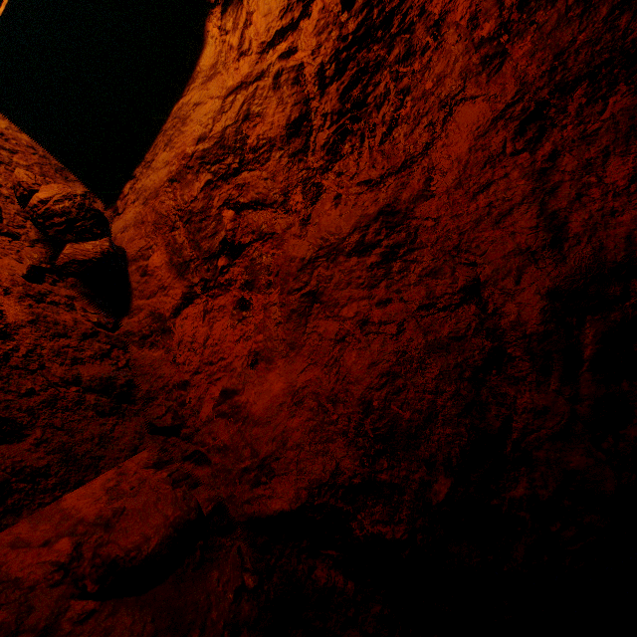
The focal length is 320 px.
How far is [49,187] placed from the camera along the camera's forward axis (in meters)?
1.50

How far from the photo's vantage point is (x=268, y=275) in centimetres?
134

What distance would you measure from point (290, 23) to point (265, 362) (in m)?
1.51

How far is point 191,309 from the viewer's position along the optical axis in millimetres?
1429

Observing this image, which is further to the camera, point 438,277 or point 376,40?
point 376,40

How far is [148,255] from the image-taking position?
1.61 meters

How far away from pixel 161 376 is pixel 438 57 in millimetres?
1655

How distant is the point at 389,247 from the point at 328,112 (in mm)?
669

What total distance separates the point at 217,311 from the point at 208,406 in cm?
40

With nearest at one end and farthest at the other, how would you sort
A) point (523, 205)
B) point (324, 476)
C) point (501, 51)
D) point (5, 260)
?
1. point (324, 476)
2. point (523, 205)
3. point (501, 51)
4. point (5, 260)

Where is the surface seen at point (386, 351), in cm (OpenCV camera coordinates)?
(22, 11, 103)

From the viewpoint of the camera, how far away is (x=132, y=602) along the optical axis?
653mm

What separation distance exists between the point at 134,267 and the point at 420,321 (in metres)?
1.43

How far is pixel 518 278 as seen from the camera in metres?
1.00

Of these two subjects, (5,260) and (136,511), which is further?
(5,260)

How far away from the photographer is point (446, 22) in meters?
1.17

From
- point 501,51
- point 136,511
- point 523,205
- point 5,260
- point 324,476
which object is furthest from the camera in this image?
point 5,260

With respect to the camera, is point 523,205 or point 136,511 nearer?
point 136,511

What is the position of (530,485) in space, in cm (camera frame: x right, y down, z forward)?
(56, 44, 84)

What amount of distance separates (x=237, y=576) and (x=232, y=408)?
504 millimetres

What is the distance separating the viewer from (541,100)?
1.06m

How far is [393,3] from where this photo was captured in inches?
49.6

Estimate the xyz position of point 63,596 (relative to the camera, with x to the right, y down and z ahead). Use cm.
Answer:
(-51, 55, 63)
